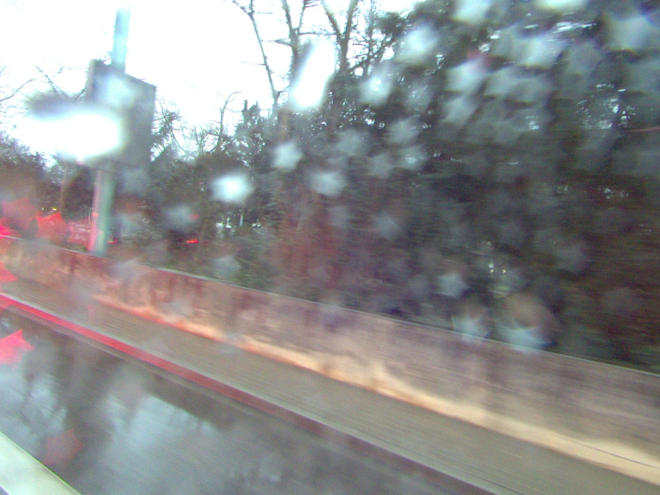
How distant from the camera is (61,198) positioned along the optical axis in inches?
535

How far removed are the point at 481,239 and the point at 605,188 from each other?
1.63 m

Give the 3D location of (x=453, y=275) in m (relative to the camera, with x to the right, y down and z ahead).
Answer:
(1.81, 0.39, 5.99)

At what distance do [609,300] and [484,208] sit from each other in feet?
6.13

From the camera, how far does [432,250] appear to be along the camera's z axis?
613 cm

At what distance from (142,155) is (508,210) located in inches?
279

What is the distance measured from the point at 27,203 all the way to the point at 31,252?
8.53 meters

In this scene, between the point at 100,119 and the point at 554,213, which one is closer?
the point at 554,213

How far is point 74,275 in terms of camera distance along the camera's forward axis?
7672 millimetres

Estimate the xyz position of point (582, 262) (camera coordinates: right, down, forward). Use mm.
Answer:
(3199, 184, 5180)

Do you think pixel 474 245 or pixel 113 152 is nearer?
pixel 474 245

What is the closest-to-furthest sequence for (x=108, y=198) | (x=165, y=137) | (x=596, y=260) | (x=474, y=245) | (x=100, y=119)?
(x=596, y=260) → (x=474, y=245) → (x=100, y=119) → (x=108, y=198) → (x=165, y=137)

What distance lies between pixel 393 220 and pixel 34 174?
13.3 m

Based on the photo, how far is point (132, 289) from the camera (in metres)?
6.70

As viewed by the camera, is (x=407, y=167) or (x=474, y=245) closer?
(x=474, y=245)

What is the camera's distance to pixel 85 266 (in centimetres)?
753

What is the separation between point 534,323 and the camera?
5.72 metres

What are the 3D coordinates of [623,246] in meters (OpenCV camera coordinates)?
(3.41, -0.01, 4.73)

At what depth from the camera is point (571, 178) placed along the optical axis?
523 centimetres

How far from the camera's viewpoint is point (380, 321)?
243 inches

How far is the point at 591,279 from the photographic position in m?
5.35

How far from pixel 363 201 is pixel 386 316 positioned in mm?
1914

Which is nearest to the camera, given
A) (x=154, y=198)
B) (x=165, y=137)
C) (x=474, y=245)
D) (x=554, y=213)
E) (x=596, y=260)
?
(x=596, y=260)
